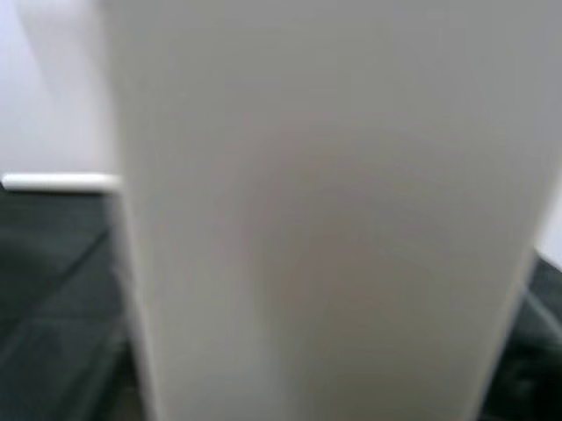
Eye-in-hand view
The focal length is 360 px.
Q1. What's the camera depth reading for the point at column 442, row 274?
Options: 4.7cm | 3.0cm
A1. 4.7cm

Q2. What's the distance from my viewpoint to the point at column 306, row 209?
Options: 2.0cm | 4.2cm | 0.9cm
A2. 4.2cm

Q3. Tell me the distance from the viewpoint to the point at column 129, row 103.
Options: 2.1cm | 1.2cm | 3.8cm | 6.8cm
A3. 3.8cm

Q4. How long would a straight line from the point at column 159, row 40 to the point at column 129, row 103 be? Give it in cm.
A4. 0.7cm.

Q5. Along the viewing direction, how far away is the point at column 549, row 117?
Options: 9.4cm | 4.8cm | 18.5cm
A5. 4.8cm

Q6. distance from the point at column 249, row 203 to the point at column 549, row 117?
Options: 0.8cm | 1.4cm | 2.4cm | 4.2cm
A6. 4.2cm

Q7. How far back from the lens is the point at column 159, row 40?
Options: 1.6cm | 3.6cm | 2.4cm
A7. 3.6cm

